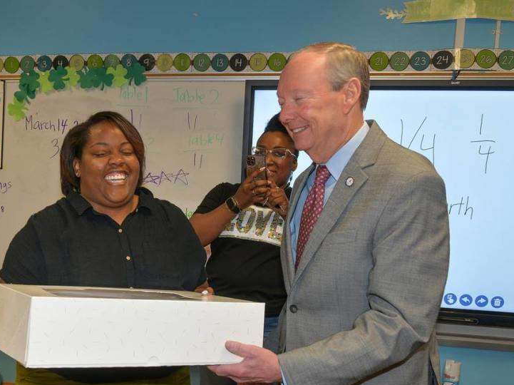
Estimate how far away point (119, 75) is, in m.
2.70
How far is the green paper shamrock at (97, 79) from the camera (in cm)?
272.3
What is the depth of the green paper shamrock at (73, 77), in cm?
275.4
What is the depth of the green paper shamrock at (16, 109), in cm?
282.7
